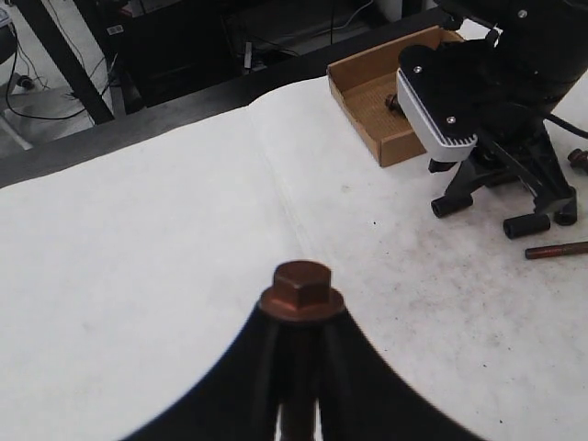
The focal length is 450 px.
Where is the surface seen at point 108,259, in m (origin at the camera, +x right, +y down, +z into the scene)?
(-0.190, 0.060, 0.467)

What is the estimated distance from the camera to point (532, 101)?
0.30 meters

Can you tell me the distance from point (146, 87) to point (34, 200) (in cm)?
128.8

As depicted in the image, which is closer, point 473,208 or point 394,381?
point 394,381

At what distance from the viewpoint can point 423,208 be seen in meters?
0.44

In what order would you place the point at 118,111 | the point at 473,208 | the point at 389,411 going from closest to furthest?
the point at 389,411, the point at 473,208, the point at 118,111

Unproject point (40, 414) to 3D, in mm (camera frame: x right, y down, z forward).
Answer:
(-209, 176, 377)

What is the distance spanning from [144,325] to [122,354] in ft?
0.10

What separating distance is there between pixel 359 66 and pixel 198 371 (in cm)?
39.4

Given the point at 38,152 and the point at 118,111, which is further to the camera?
the point at 118,111

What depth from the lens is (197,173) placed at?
0.53 meters

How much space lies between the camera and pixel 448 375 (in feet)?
1.12

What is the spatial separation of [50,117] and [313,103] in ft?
5.58

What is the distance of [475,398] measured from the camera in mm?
330

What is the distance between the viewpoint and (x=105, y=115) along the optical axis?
143.1 cm

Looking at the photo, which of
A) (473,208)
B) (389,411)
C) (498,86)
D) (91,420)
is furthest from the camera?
(473,208)

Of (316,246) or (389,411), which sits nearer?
(389,411)

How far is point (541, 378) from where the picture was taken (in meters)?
0.33

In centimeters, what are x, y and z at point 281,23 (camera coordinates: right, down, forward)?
(-5.9, -79.2, 203.1)

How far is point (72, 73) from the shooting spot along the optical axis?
51.43 inches

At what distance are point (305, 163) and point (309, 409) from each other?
41.1 cm

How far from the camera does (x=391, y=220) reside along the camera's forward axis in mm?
439

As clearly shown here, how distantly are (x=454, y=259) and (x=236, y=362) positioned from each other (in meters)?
0.35
